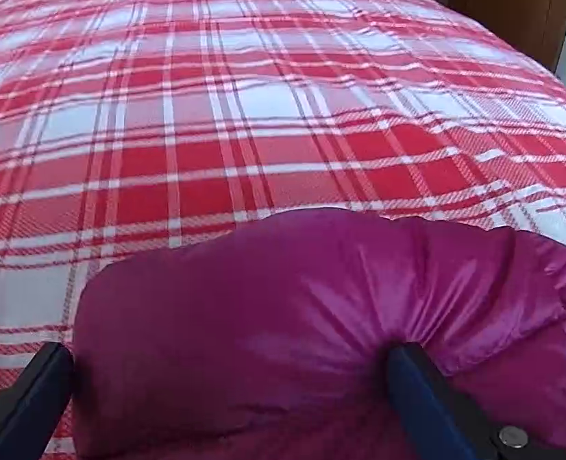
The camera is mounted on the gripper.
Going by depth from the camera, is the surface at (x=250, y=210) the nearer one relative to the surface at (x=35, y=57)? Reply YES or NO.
YES

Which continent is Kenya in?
Kenya is in Africa.

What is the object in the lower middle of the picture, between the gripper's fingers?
It is a shiny, puffy piece of purple fabric, like a cushion or a padded garment.

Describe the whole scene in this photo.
A puffy, shiny purple fabric item fills the lower part of the view, with dark gripper fingers at the bottom edge. Behind it lies a wide cloth with a red and white plaid pattern. A bit of brown shows in the top right corner.

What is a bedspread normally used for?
Covering a bed

